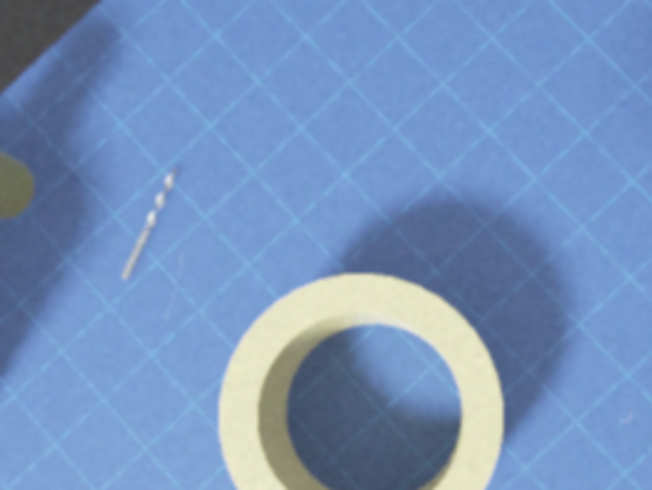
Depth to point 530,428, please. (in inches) 12.3 inches
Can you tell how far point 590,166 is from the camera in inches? 12.9 inches
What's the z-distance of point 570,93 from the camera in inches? 13.2 inches
